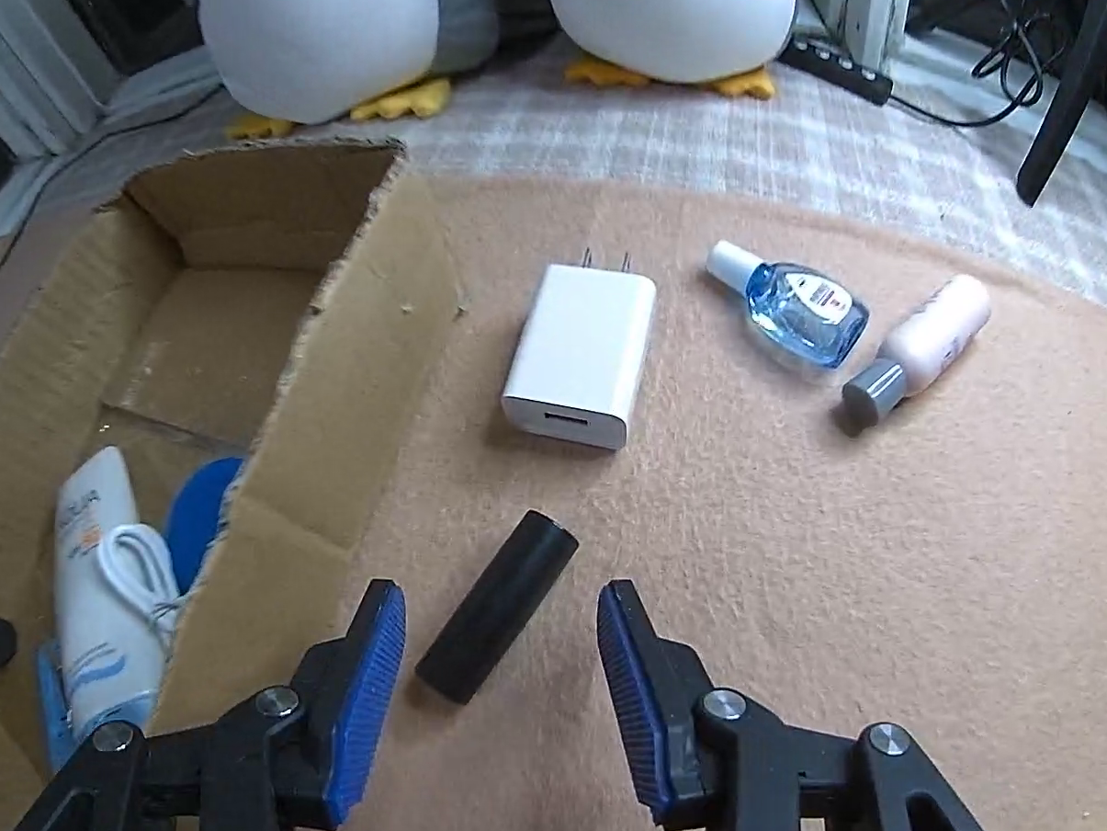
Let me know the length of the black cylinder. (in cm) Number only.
5.2
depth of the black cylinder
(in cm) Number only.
13.5
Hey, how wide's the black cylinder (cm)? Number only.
1.7
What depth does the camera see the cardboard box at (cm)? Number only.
13.5
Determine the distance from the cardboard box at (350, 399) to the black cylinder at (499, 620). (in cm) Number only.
6.5
